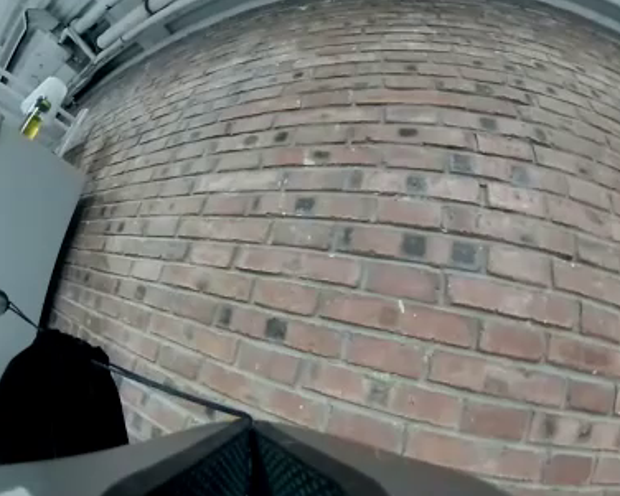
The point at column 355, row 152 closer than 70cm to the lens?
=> Yes.
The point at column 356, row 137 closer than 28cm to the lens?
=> No.
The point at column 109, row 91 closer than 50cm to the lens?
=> No.
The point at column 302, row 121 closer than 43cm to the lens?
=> No.
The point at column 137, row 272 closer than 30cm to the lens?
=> No.
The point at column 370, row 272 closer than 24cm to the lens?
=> No.
